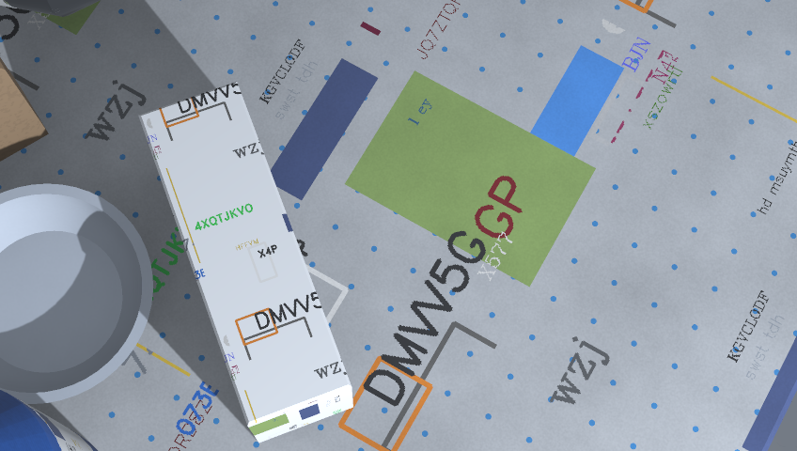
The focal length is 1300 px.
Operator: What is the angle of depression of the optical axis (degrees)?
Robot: roughly 74 degrees
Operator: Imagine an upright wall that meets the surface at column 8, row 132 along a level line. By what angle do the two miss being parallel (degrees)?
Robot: roughly 0 degrees
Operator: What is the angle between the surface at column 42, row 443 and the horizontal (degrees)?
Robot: roughly 59 degrees
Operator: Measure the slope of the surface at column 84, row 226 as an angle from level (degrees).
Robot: roughly 50 degrees
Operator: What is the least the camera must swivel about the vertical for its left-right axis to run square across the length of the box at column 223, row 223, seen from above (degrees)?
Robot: roughly 25 degrees
